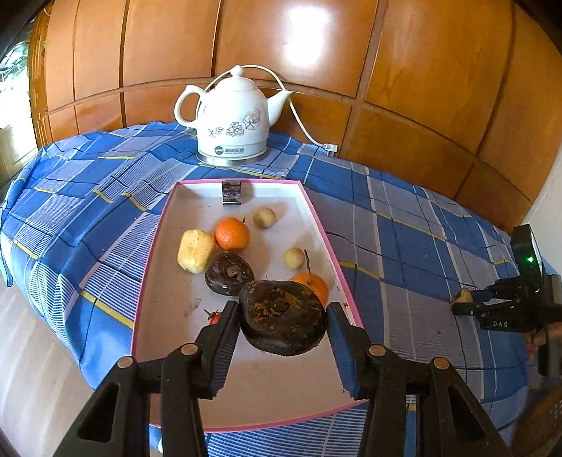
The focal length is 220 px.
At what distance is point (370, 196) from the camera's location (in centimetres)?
41.6

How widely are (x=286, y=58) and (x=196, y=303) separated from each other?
55.4 cm

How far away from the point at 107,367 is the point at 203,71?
0.67 metres

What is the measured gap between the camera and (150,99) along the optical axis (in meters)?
0.55

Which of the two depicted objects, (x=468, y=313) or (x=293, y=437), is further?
(x=468, y=313)

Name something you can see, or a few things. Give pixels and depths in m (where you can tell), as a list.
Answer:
- white electric kettle (231,119): 0.363 m
- yellow fruit (195,250): 0.212 m
- small red fruit (214,317)
- dark brown fruit (283,316): 0.101 m
- small dark block (231,192): 0.293 m
- pink-rimmed tray (326,247): 0.240 m

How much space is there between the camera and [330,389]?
0.15m

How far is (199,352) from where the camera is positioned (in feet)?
0.22

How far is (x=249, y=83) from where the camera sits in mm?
363

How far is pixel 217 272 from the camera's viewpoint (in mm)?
197

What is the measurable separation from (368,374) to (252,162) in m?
0.43

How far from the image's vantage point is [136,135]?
0.55 metres

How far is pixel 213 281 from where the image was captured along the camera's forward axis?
19.3 centimetres

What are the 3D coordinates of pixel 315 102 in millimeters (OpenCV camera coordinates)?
(86, -319, 494)

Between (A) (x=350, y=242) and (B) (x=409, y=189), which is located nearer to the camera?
(A) (x=350, y=242)

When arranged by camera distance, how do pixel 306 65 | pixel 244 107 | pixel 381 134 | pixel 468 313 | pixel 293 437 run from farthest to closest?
1. pixel 381 134
2. pixel 306 65
3. pixel 244 107
4. pixel 468 313
5. pixel 293 437

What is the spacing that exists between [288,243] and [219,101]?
291 mm

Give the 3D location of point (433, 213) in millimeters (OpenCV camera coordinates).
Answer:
(352, -43, 432)
